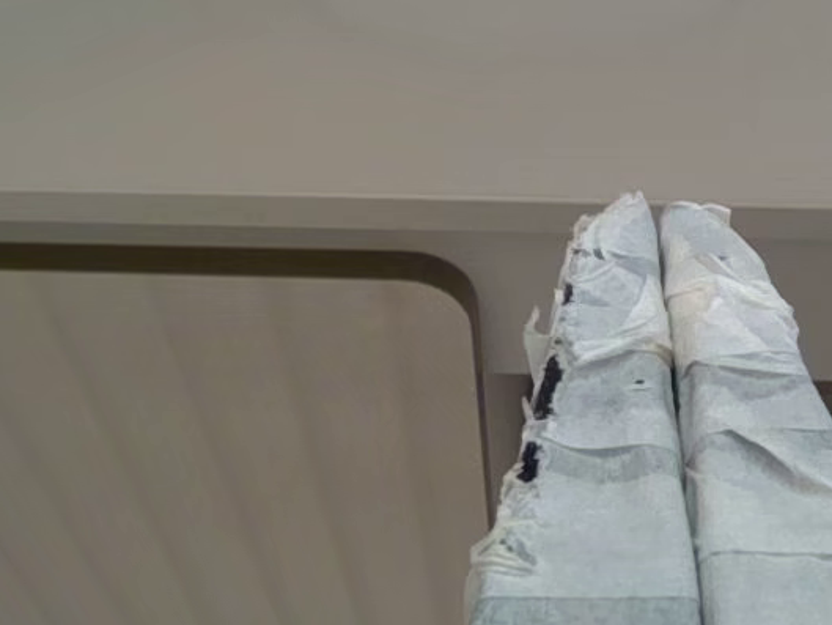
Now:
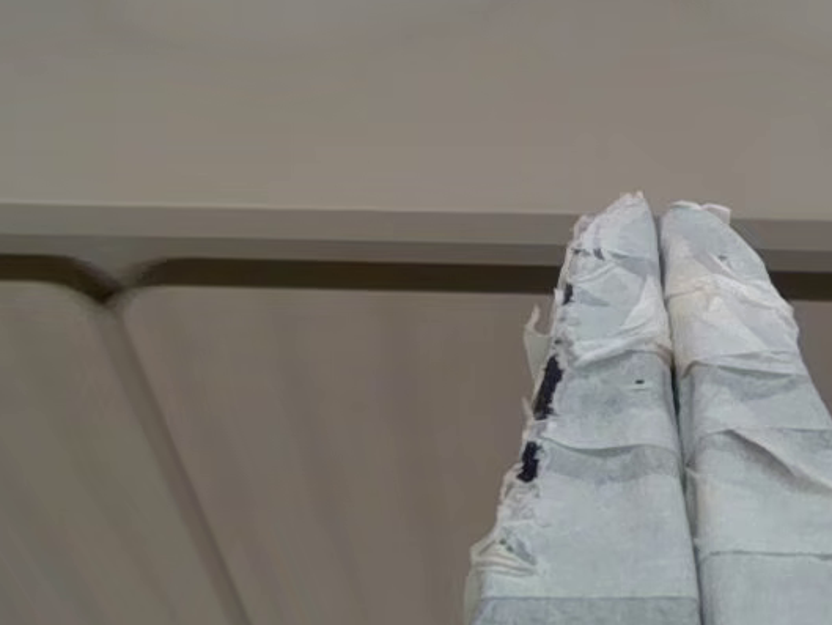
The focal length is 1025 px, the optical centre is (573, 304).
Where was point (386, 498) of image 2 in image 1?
out of view
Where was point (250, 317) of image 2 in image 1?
out of view
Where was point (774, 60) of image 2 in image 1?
[146, 36]
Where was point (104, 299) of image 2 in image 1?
out of view
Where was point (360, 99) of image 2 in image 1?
out of view
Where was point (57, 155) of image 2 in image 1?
out of view
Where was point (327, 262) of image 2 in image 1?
out of view
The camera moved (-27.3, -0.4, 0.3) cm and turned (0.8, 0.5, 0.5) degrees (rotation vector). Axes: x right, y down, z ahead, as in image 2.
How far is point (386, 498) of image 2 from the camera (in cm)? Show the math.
Same point in image 1: out of view, so can't triangulate
Depth by eye ≈ 46.8 cm
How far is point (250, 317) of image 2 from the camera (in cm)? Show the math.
Same point in image 1: out of view, so can't triangulate
Depth by eye ≈ 39.3 cm
